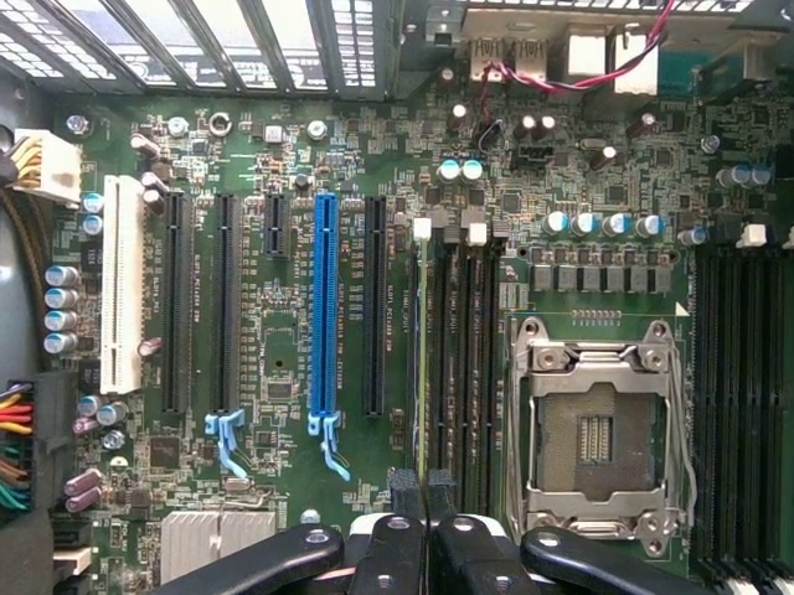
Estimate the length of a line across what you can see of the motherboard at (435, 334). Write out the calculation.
Physical span: about 30.6 cm
Endpoints: (48, 347), (779, 323)
Apparent span = sqrt((779 - 48)^2 + (347 - 323)^2) = 731 px
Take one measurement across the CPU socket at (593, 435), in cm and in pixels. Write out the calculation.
Physical span: about 6.1 cm
Endpoints: (529, 438), (672, 433)
Apparent span = sqrt((672 - 529)^2 + (438 - 433)^2) = 143 px
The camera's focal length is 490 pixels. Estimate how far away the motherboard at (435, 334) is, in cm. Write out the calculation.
Distance = focal length * physical span / apparent span = 490 * 30.6 / 731 = 20.5 cm
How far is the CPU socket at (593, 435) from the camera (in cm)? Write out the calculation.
Distance = focal length * physical span / apparent span = 490 * 6.1 / 143 = 20.9 cm
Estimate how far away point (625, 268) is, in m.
0.207
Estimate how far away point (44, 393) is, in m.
0.182
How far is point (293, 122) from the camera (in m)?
0.206
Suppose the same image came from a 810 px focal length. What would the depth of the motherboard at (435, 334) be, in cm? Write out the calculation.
Distance = focal length * physical span / apparent span = 810 * 30.6 / 731 = 33.9 cm
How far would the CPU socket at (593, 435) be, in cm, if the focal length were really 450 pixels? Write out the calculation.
Distance = focal length * physical span / apparent span = 450 * 6.1 / 143 = 19.2 cm
